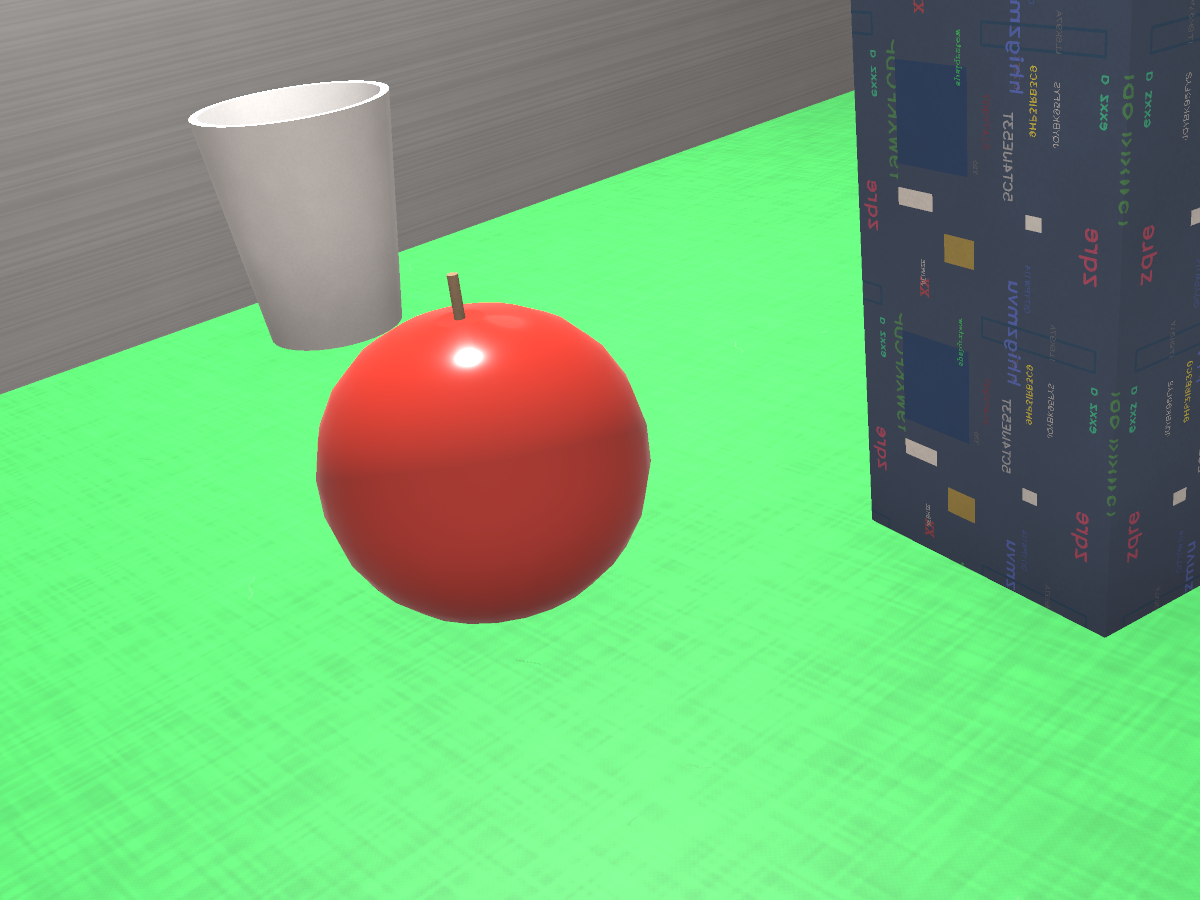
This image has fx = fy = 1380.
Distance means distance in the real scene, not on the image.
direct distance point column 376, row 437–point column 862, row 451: 0.149 metres
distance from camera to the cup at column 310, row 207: 0.475 metres
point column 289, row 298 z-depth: 0.494 metres
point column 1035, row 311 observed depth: 0.272 metres
